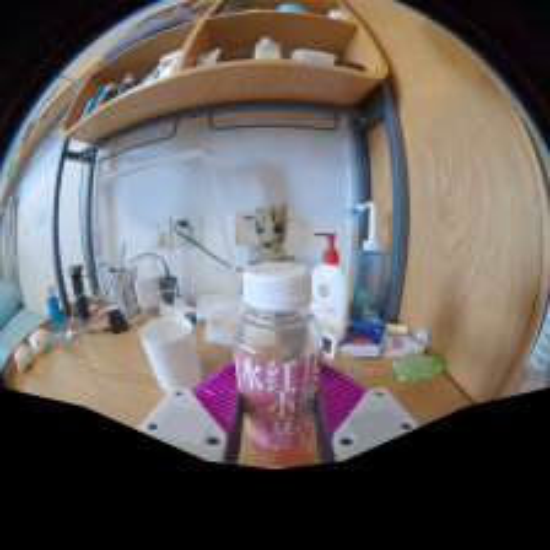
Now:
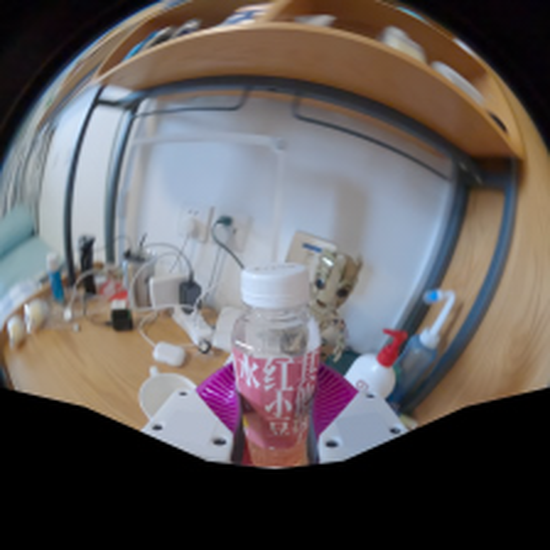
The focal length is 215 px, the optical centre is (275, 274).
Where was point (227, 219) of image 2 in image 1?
[184, 222]
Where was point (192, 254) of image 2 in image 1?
[164, 256]
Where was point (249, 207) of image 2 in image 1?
[197, 206]
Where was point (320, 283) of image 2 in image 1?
[260, 229]
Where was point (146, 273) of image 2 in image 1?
[130, 279]
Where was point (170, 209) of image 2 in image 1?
[138, 229]
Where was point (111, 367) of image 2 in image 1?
[115, 355]
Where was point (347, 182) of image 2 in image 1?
[265, 163]
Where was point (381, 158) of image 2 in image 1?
[286, 137]
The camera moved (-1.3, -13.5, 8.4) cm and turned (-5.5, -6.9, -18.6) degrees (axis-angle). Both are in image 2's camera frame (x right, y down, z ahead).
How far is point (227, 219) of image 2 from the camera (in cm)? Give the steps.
Match in image 1: (184, 222)
Lens distortion: too large to triangulate
Estimated depth ≈ 43.7 cm
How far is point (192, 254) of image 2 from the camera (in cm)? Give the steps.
Match in image 1: (164, 256)
Lens distortion: too large to triangulate
Estimated depth ≈ 48.6 cm
